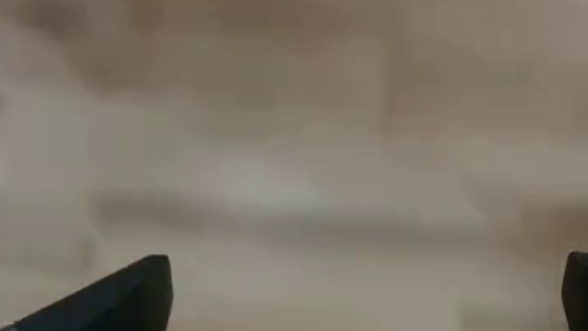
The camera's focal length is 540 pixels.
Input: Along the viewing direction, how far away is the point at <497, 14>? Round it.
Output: 25 cm
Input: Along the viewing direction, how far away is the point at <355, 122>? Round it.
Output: 26 cm
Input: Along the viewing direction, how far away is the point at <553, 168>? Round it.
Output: 26 cm
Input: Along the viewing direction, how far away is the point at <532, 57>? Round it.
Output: 25 cm
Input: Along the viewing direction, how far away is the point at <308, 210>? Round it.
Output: 27 cm
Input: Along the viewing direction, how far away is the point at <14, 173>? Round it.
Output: 26 cm
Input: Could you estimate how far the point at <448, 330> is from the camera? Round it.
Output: 28 cm
